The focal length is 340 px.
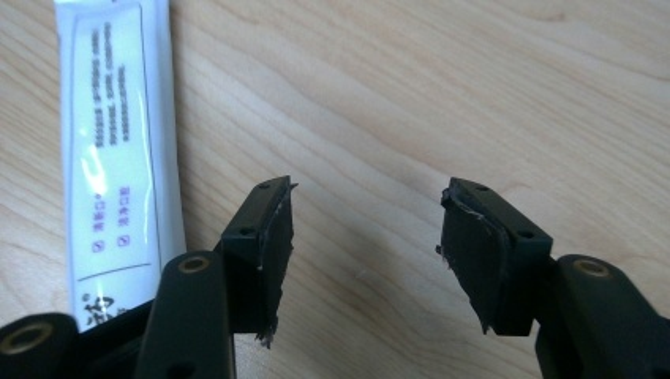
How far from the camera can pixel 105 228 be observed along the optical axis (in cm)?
9.8

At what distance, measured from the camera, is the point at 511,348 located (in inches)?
4.80

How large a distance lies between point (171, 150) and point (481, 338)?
12.7cm

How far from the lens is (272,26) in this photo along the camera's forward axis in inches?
6.02

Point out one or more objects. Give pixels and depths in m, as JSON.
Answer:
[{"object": "sachet", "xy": [119, 149], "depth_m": 0.110}]

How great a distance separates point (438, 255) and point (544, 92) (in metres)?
0.09

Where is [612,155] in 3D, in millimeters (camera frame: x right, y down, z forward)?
(122, -15, 150)

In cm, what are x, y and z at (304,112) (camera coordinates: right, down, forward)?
(-1.2, -3.1, 14.2)

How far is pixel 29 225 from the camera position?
0.12m

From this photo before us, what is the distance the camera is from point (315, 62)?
0.15 metres

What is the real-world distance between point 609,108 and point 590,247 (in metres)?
0.07

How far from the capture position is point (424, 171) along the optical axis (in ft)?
0.46

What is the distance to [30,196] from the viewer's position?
0.397 feet

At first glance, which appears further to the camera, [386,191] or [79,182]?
[386,191]

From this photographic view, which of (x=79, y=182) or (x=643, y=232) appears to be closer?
(x=79, y=182)

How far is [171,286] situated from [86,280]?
0.05 m

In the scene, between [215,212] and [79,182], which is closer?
[79,182]

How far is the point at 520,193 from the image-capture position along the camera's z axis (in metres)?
0.14
